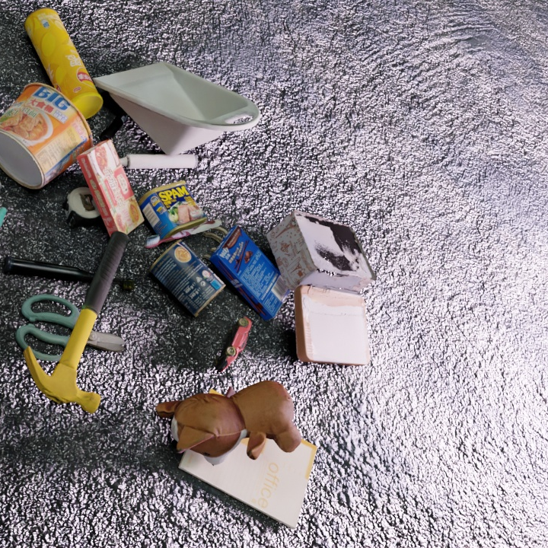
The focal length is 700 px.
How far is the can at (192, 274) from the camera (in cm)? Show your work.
Opposite edges: (162, 253), (210, 301)
Real size parallel to the image plane ≈ 11.5 cm
Apparent size = √((210 - 162)² + (301 - 253)²) = 68 px
Depth = focal length × real size / apparent size = 700 × 11.5 / 68 = 118.4 cm
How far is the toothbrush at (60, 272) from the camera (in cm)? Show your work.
Opposite edges: (3, 264), (134, 284)
Real size parallel to the image plane ≈ 21.2 cm
Apparent size = √((134 - 3)² + (284 - 264)²) = 133 px
Depth = focal length × real size / apparent size = 700 × 21.2 / 133 = 111.6 cm
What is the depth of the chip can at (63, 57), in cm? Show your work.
Opposite edges: (35, 11), (91, 117)
Real size parallel to the image plane ≈ 22.1 cm
Apparent size = √((91 - 35)² + (117 - 11)²) = 120 px
Depth = focal length × real size / apparent size = 700 × 22.1 / 120 = 128.9 cm
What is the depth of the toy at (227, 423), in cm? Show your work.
Opposite edges: (174, 435), (293, 412)
Real size parallel to the image plane ≈ 18.3 cm
Apparent size = √((293 - 174)² + (435 - 412)²) = 121 px
Depth = focal length × real size / apparent size = 700 × 18.3 / 121 = 105.9 cm
